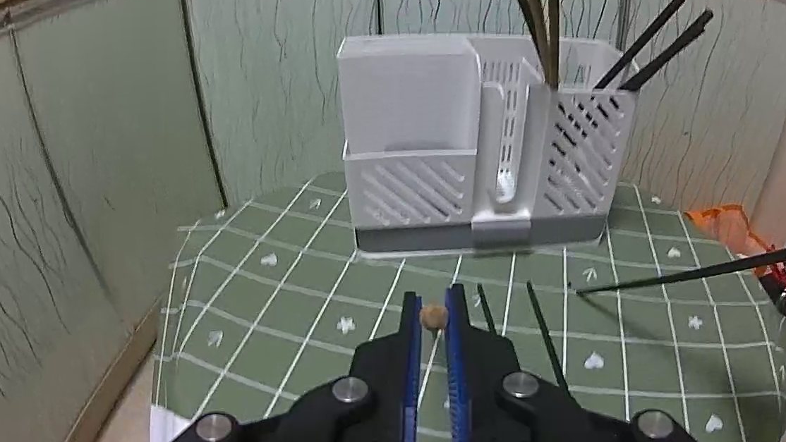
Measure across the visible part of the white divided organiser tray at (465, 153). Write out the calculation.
Actual span ≈ 23.5 cm
Opposite edges: (344, 147), (628, 137)
Span in pixels = √((628 − 344)² + (147 − 137)²) = 284 px
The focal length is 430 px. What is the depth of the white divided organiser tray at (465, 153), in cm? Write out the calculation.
Distance from the camera = focal length × actual span / span in pixels = 430 × 23.5 / 284 = 35.6 cm
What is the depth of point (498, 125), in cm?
32.4
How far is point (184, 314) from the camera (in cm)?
31.6
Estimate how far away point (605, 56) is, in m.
0.358
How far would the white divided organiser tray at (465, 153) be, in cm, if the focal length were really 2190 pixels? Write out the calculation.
Distance from the camera = focal length × actual span / span in pixels = 2190 × 23.5 / 284 = 181.2 cm
